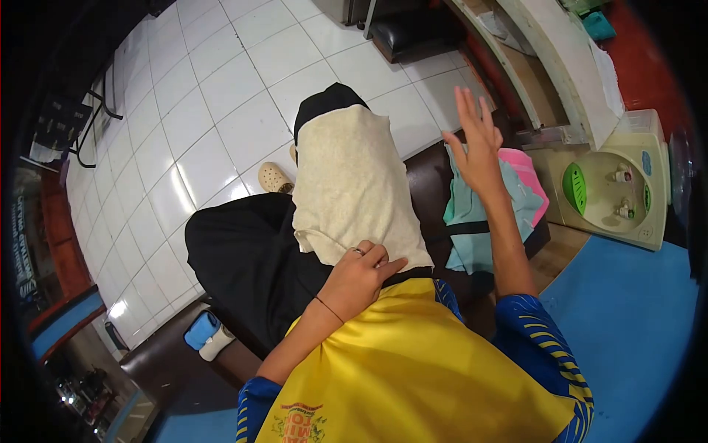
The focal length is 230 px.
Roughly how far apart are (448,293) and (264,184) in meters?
0.811

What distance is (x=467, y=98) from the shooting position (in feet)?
0.882

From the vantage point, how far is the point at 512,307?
0.789 feet

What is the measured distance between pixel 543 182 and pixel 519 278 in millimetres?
555

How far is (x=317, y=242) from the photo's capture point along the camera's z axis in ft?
1.151

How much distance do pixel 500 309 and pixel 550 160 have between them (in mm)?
560

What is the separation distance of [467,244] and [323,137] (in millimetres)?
336

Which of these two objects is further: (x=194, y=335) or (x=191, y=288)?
(x=191, y=288)

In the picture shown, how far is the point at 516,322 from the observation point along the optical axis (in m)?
0.221

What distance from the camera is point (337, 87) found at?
86.6 centimetres

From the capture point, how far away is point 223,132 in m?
0.888

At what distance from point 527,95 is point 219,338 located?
0.941 m

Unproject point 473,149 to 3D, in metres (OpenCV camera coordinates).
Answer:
(0.155, -0.106, 0.267)

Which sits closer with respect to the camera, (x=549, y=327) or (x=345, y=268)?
(x=549, y=327)

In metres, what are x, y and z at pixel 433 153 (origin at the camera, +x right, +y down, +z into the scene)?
(0.159, -0.158, 0.447)

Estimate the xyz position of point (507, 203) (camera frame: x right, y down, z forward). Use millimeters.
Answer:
(209, -34, 269)

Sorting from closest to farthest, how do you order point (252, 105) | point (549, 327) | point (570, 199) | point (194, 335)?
point (549, 327)
point (194, 335)
point (570, 199)
point (252, 105)

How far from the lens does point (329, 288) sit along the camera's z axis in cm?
29.2

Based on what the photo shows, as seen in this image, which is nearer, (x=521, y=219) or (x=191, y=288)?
(x=521, y=219)

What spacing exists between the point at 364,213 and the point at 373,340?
182 mm

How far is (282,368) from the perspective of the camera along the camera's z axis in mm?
279

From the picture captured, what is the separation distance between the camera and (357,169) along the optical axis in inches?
13.44

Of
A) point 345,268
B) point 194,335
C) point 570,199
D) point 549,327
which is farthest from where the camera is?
point 570,199
